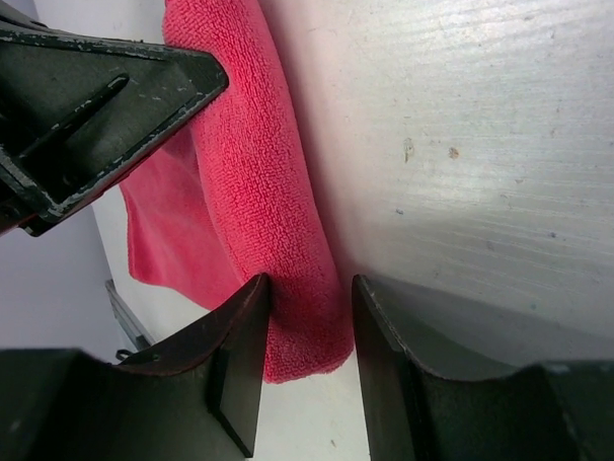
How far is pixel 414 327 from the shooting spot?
0.096 metres

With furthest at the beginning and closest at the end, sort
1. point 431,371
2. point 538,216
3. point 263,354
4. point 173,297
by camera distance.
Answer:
point 173,297
point 263,354
point 538,216
point 431,371

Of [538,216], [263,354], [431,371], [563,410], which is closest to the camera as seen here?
[563,410]

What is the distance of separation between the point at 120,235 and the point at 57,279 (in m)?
0.229

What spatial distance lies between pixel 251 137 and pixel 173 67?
3.7 centimetres

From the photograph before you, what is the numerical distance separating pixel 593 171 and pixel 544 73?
0.076 ft

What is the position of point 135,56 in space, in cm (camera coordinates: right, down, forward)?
(-6.0, -6.1, 14.0)

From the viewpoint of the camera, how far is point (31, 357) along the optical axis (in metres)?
0.034

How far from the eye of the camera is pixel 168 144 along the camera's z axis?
0.209 metres

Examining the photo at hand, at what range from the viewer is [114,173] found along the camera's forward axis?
15.0 centimetres

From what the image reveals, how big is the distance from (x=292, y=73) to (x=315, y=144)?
28 millimetres

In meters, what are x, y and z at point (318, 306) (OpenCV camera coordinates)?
(0.004, 0.028, 0.149)

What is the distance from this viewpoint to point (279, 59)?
146 millimetres

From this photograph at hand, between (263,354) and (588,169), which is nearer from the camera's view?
(588,169)

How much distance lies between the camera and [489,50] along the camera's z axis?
0.092 m

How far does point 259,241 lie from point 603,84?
0.354 ft

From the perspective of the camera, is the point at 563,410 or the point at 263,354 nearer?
the point at 563,410

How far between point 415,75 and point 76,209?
0.434 ft

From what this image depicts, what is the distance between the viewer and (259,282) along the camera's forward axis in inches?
5.30

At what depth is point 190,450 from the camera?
2.49 inches

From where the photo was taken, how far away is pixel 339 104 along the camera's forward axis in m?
0.136

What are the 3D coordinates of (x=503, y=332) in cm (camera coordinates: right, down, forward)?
(5.4, 2.8, 10.8)

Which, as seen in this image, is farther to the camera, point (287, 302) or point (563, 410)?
point (287, 302)
